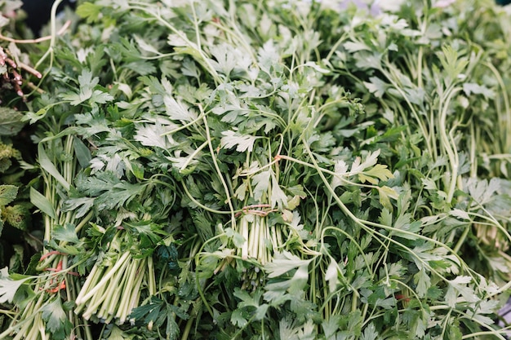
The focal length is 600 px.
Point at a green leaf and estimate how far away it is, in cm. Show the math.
Pixel: (51, 167)
Edges: (37, 145), (68, 190)
Size in pixels = √((68 - 37)² + (190 - 145)²) = 55 px
Physical size ≈ 6.1 cm
Depth = focal length · physical size / size in pixels = 600 · 6.1 / 55 = 66.5 cm
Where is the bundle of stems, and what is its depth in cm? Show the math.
Pixel: (116, 282)
Edges: (94, 318), (132, 239)
Size in pixels = √((132 - 94)² + (318 - 239)²) = 88 px
Physical size ≈ 8.9 cm
Depth = focal length · physical size / size in pixels = 600 · 8.9 / 88 = 60.7 cm
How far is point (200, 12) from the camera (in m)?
0.735
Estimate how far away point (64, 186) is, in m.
0.658
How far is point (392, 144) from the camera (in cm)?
72.2
